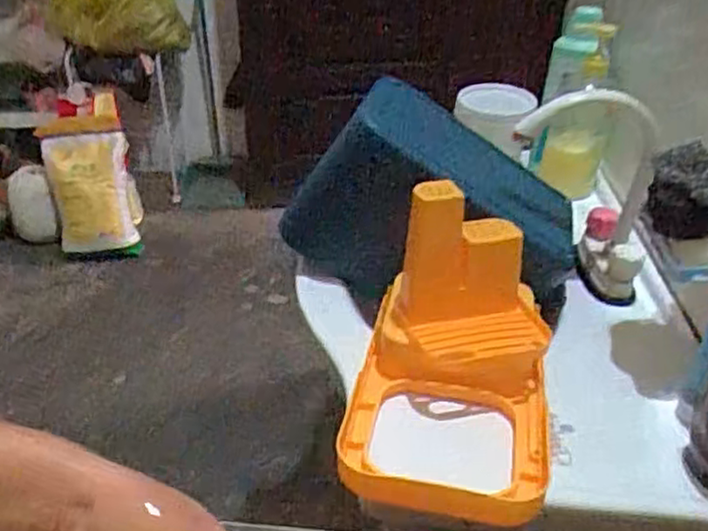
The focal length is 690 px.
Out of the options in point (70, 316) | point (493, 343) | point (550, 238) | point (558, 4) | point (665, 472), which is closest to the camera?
point (665, 472)

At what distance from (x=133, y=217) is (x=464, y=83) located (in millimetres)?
1469

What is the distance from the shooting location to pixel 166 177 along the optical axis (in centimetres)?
265.4

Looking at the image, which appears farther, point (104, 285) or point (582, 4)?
point (104, 285)

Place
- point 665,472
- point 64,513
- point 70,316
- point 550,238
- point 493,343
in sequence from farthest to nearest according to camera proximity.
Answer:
1. point 70,316
2. point 550,238
3. point 493,343
4. point 665,472
5. point 64,513

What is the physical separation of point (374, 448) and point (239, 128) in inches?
77.76

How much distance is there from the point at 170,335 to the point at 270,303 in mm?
348

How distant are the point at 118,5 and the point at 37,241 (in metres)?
0.846

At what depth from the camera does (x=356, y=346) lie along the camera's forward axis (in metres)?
1.041

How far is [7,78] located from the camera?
2.378 m

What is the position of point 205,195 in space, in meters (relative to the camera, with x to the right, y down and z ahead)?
(-0.606, -0.283, 2.773)

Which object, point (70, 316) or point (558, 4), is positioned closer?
point (558, 4)

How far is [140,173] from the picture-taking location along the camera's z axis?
8.705 feet

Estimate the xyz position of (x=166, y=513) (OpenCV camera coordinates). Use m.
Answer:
(-0.105, 0.140, 0.374)

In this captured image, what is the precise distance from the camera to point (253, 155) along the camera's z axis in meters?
2.501

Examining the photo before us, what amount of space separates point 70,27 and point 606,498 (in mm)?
2182

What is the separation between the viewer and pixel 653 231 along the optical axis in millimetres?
746

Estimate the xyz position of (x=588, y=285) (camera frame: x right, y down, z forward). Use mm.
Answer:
(295, 27, 923)

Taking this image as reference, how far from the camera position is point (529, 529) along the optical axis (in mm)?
665

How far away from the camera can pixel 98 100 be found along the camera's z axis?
84.31 inches

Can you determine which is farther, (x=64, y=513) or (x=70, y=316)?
(x=70, y=316)

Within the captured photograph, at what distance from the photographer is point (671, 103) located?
1218 mm

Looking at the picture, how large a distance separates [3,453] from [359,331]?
0.688 metres
